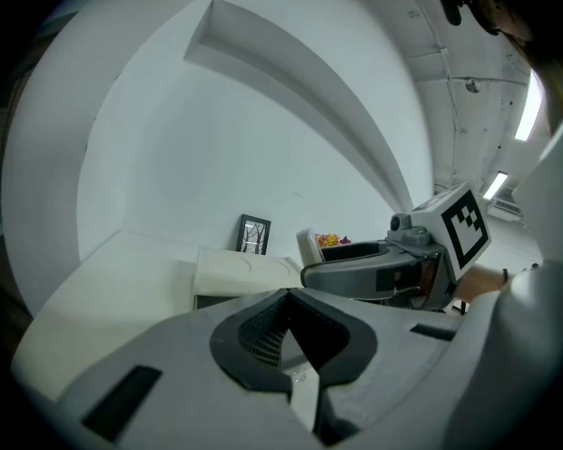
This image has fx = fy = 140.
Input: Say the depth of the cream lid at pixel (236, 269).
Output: 263 mm
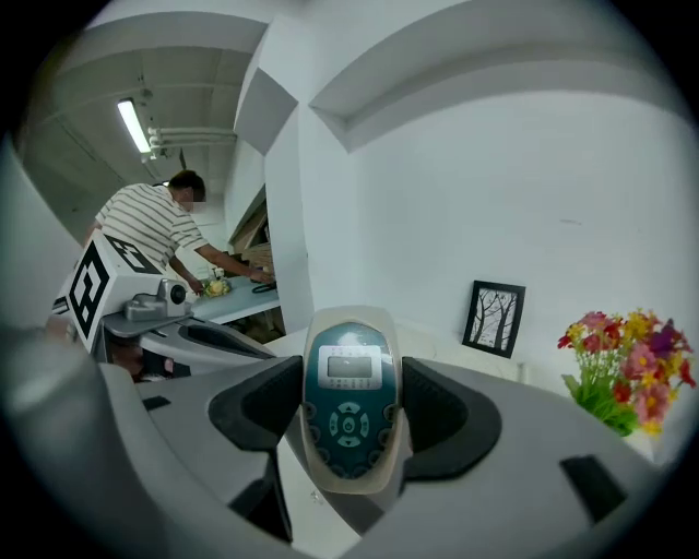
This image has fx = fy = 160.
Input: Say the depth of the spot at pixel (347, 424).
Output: 82 mm
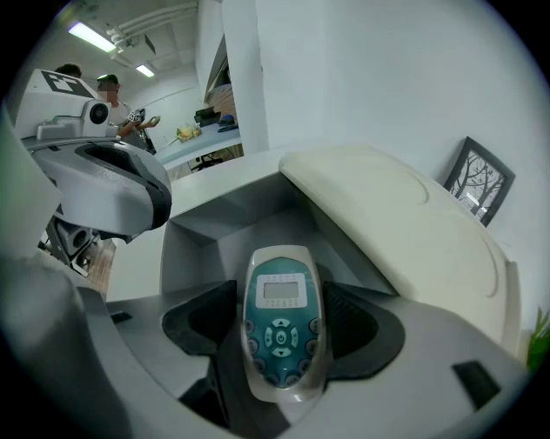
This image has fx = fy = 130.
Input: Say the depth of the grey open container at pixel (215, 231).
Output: 144 mm
